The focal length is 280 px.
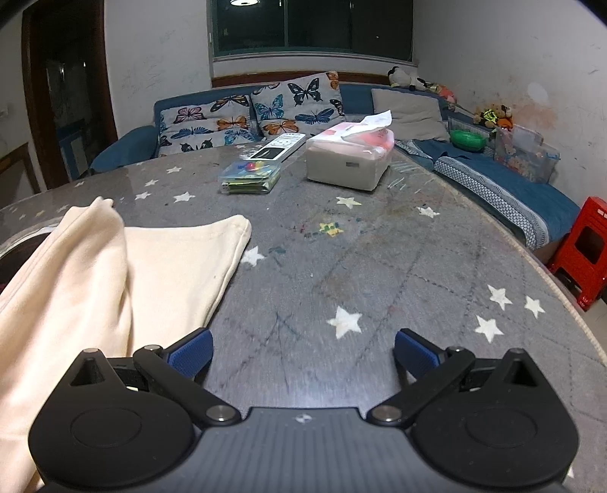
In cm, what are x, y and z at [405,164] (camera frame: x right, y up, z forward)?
(16.1, 15.4, 40.5)

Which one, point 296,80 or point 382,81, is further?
point 382,81

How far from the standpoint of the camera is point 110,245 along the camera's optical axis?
0.16 meters

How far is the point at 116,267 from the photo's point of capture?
16.1 centimetres

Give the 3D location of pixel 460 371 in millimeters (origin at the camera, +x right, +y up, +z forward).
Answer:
(48, -33, 71)

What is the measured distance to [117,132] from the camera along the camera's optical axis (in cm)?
164.9

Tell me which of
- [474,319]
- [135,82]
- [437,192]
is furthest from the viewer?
[135,82]

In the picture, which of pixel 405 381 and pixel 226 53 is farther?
pixel 226 53

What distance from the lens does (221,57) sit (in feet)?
6.24

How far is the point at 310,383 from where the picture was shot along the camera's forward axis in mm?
141

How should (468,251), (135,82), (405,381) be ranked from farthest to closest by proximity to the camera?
1. (135,82)
2. (468,251)
3. (405,381)

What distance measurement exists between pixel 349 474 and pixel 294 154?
442 mm

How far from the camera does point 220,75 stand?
1.89 metres

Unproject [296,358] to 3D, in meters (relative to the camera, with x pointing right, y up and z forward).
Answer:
(-0.004, -0.054, 0.154)

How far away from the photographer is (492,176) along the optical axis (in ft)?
4.06

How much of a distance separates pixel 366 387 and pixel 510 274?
0.17m

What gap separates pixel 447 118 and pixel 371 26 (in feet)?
4.39

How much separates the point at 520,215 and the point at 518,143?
2.341ft

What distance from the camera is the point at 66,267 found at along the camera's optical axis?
0.13 m

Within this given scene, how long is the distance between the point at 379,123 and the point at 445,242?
189mm

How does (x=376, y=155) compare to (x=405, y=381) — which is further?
(x=376, y=155)

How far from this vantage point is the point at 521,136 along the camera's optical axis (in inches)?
49.04

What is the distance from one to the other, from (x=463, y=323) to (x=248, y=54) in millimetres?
2631
